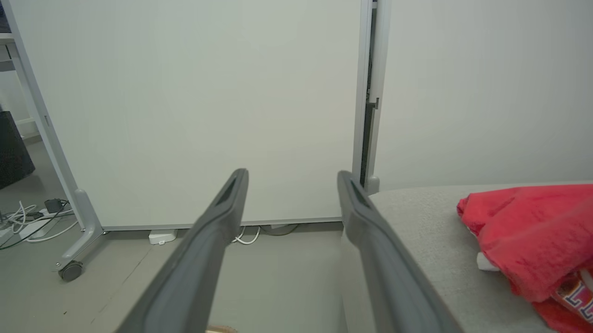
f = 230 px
Give the depth of the clothing @ [523, 231] relative to the camera.
A. 0.111 m
B. 0.202 m
C. 0.061 m
Answer: B
how far away is pixel [120, 263] from the clothing @ [523, 231]
A. 1.035 m
B. 0.557 m
Answer: A
More than 1.1 m between the camera and pixel [442, 46]?
A. No
B. Yes
Answer: A
For this photo, is pixel [367, 34] or pixel [501, 239] closer to the camera?
A. pixel [367, 34]
B. pixel [501, 239]
Answer: B
Under 1 m from the camera, pixel [426, 39]?
A. Yes
B. No
Answer: A
How far is pixel [442, 46] from pixel [367, 34]?
A. 1.636 m
B. 0.212 m
C. 0.419 m
D. 0.828 m
Answer: B
camera to pixel [370, 164] distance pls
A. 1.064 m
B. 0.751 m
Answer: B
